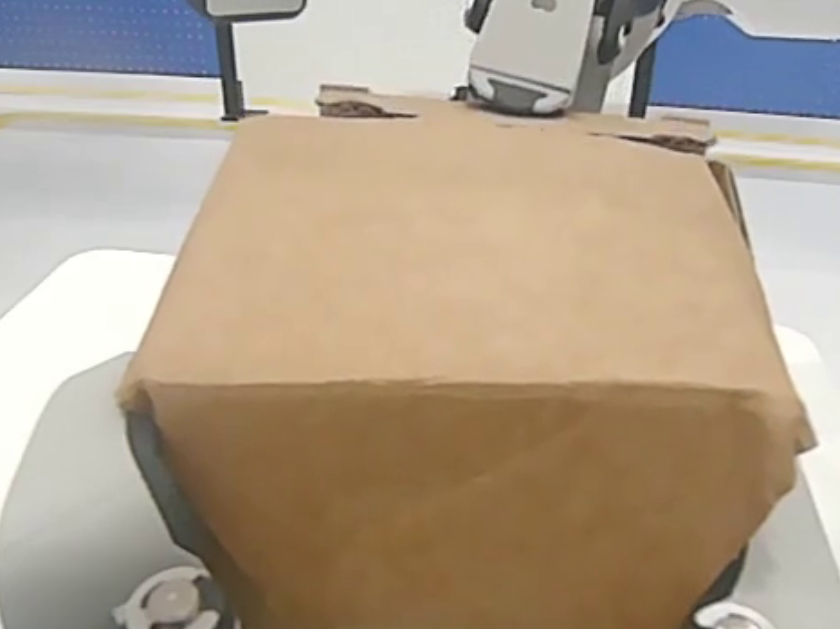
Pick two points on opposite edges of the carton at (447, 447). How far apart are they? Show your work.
True size ~ 6.8 cm
Opposite edges: (156, 419), (791, 481)
Size in pixels = sqrt((791 - 156)**2 + (481 - 419)**2) = 638 px
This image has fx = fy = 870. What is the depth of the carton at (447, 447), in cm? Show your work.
Distance = focal length * true size / size in pixels = 870 * 6.8 / 638 = 9.3 cm
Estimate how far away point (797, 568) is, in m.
0.10
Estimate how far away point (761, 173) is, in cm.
281.2
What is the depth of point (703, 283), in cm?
9.8
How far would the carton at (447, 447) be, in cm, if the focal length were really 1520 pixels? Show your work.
Distance = focal length * true size / size in pixels = 1520 * 6.8 / 638 = 16.2 cm
